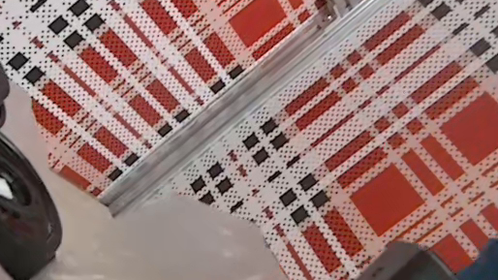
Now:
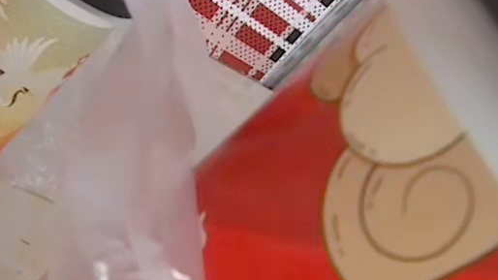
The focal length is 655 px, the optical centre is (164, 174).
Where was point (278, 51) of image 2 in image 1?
[116, 172]
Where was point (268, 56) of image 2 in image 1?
[106, 175]
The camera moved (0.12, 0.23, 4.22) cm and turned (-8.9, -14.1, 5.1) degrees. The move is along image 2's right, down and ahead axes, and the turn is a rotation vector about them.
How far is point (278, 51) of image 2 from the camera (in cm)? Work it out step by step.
Match in image 1: (116, 172)
Lens distortion: small, but non-square pixels can throw off triangulation
Depth by eye ≈ 94.9 cm
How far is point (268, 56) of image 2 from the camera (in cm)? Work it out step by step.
Match in image 1: (106, 175)
Lens distortion: small, but non-square pixels can throw off triangulation
Depth by eye ≈ 95.3 cm
